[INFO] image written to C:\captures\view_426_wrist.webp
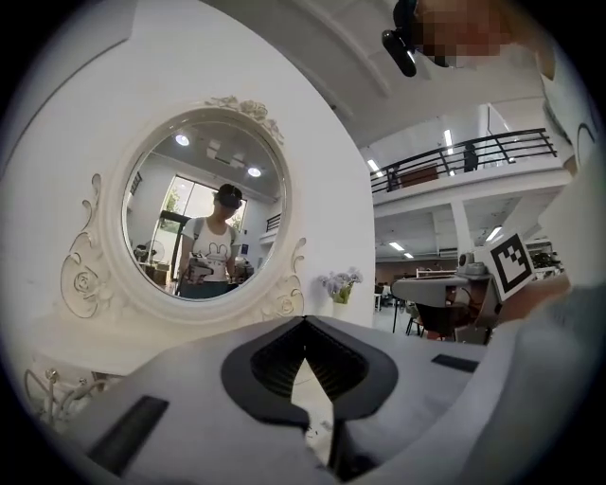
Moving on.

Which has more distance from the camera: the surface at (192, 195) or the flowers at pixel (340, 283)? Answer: flowers at pixel (340, 283)
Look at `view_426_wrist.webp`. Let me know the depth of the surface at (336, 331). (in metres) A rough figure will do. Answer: 0.08
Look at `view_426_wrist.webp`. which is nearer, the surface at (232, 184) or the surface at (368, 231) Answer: surface at (232, 184)
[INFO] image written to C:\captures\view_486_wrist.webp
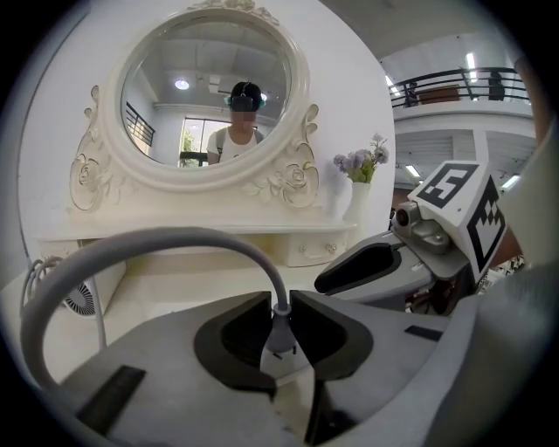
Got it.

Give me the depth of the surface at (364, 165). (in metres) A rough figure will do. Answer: 0.31
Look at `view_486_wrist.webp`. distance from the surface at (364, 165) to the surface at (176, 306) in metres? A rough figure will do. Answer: 0.48
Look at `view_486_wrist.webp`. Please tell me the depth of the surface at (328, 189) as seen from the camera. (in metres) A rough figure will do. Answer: 0.43
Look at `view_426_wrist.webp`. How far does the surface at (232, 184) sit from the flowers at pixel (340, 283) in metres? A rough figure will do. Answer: 0.47
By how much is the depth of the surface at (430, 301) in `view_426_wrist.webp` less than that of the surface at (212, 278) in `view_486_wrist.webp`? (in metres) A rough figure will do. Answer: 0.06
